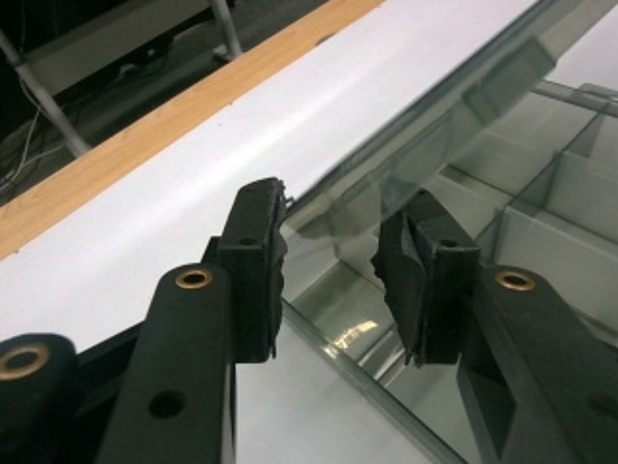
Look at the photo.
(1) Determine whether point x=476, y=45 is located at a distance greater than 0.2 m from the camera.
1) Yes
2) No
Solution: 1
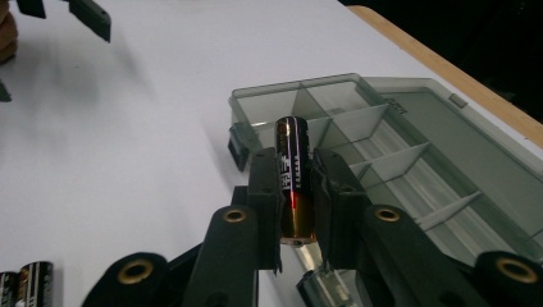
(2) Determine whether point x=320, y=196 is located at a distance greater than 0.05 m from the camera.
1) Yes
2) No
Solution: 1
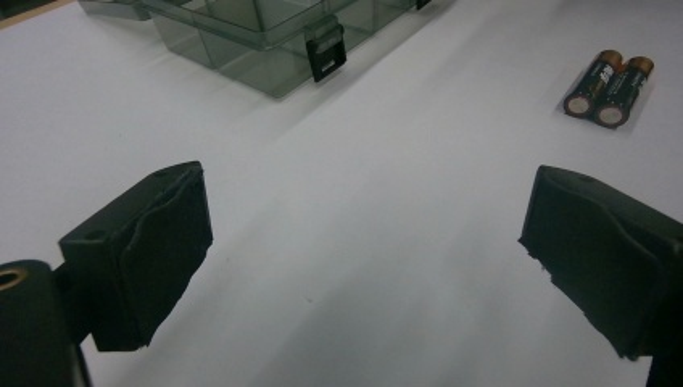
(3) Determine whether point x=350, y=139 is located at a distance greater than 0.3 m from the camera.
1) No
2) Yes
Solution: 1
